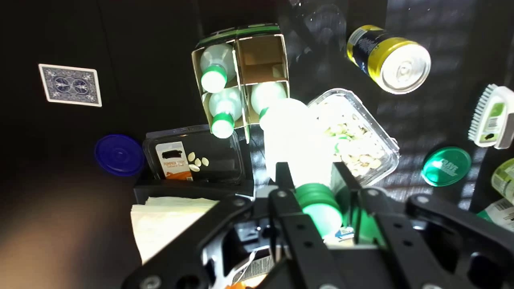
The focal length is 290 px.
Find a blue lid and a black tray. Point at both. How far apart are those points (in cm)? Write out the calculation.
Blue lid: pixel (119, 155), depth ≈ 54.6 cm
Black tray: pixel (216, 157), depth ≈ 54.4 cm
Offset in the image plane ≈ 18.0 cm
Depth offset = 54.6 − 54.4 = 0.2 cm
Straight-line distance = √(offset in the image plane² + depth offset²) = √(18.0² + 0.2²) = 18.0 cm
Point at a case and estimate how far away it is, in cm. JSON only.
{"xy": [263, 50], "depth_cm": 36.2}
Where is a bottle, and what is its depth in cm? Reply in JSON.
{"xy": [294, 140], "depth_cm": 19.5}
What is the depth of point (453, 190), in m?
0.579
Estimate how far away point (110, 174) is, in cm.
57.2
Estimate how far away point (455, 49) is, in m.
0.446
